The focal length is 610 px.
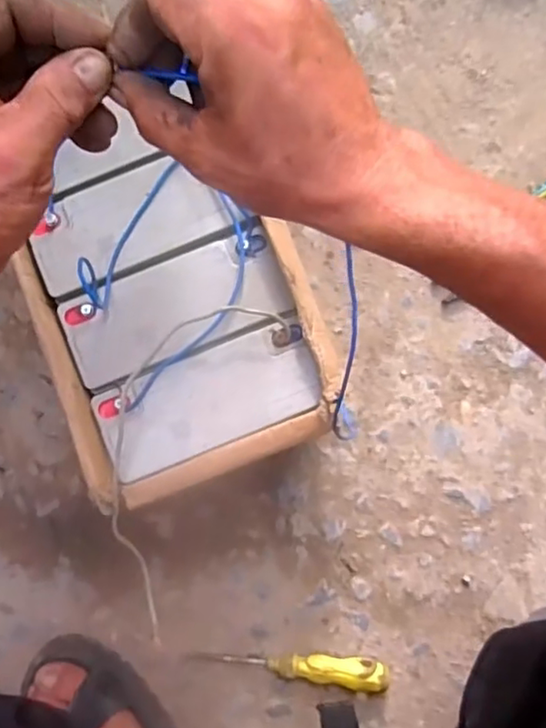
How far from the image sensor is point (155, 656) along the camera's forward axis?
0.615 m

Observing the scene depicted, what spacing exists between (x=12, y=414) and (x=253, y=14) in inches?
21.10

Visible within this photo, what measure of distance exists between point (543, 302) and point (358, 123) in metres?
0.107

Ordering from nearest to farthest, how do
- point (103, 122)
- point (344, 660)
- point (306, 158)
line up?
point (306, 158) → point (103, 122) → point (344, 660)

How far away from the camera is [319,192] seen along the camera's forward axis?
26.2 cm

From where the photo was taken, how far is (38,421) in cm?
65.2

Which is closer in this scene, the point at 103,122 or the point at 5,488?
the point at 103,122

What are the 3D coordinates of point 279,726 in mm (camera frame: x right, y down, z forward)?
(7, 375, 614)

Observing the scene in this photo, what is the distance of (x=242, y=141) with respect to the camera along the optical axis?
25.2cm

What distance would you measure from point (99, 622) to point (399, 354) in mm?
422

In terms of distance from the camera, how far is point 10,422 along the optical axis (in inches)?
25.83

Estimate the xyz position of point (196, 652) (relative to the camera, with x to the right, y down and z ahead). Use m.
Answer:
(-0.078, 0.296, 0.611)

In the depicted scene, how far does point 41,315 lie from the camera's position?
46.7 centimetres

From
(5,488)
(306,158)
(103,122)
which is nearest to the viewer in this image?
(306,158)

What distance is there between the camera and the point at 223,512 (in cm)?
62.6

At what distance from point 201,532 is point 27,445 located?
0.210 metres

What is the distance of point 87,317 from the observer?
0.477 m

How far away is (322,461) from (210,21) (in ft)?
1.551

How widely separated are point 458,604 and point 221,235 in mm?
440

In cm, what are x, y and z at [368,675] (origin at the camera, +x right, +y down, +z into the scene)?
(9.4, 30.7, 58.6)

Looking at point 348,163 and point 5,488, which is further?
point 5,488

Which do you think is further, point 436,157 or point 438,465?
point 438,465

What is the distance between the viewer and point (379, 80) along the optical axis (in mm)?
683
